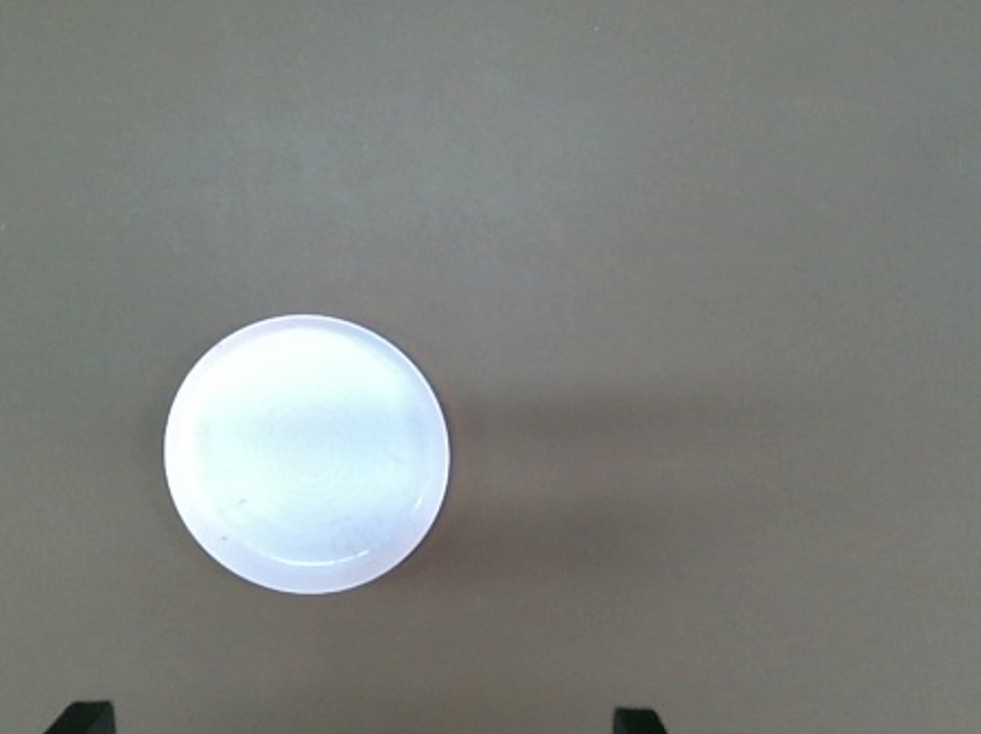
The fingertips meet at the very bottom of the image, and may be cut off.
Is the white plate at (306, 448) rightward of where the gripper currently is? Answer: no
